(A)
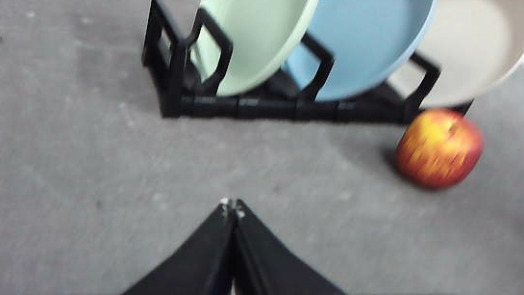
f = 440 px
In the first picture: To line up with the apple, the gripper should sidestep right.
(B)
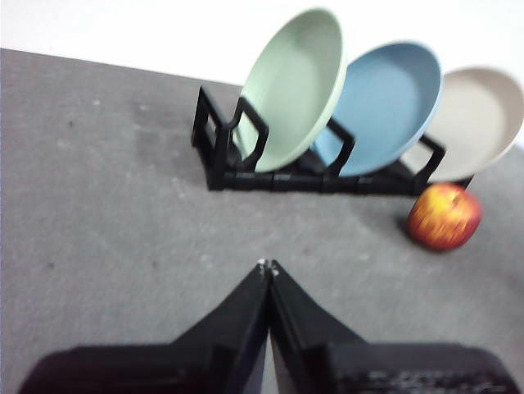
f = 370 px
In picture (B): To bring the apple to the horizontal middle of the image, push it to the left.
